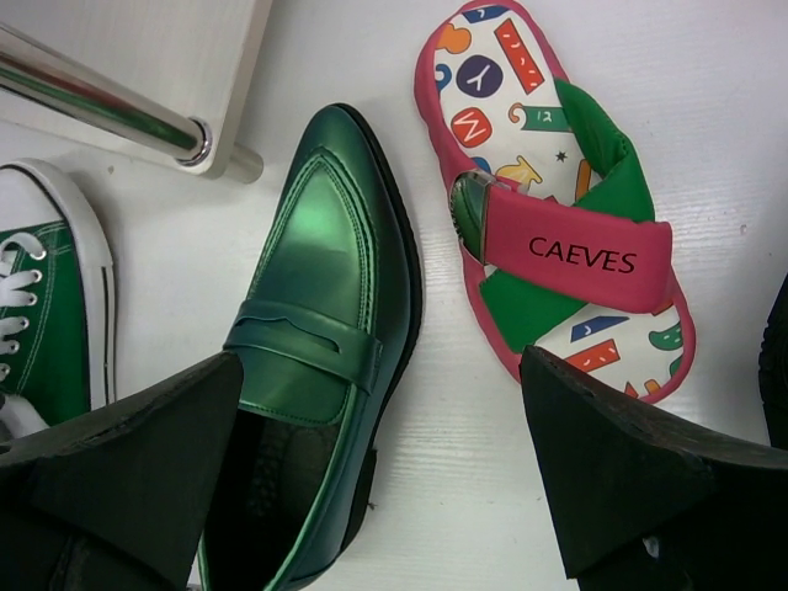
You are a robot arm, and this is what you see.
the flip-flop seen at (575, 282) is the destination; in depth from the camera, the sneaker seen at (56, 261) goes closer
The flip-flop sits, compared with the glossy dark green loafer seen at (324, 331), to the right in the photo.
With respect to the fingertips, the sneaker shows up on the left side of the frame.
